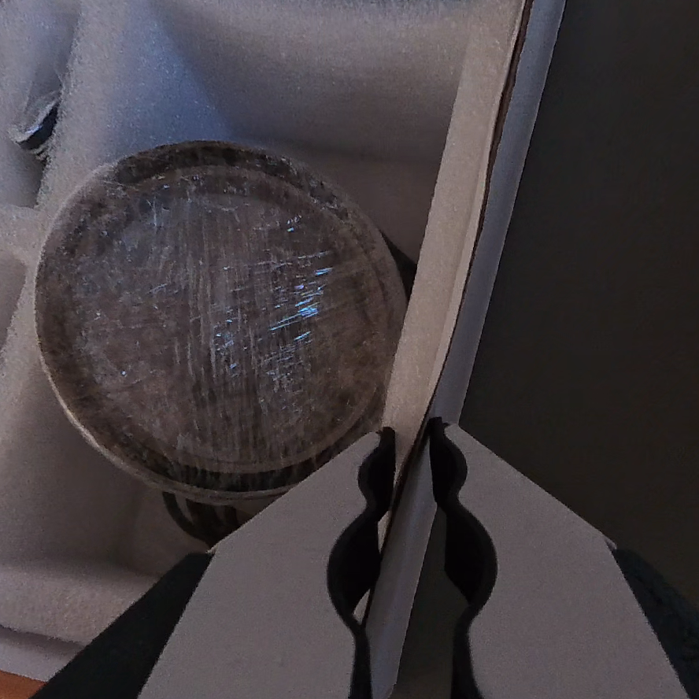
[INFO] depth of the spot at x=208, y=253: 18 centimetres.
[INFO] the spot at x=222, y=181 observed depth: 19 centimetres.
[INFO] the spot at x=445, y=327 distance from lens: 15 centimetres.
[INFO] sensor-to-spot at x=364, y=643 distance: 7 centimetres.
[INFO] nearer of the spot at x=578, y=572 and the spot at x=70, y=649: The spot at x=578, y=572.
[INFO] camera depth of the spot at x=29, y=443: 18 centimetres.
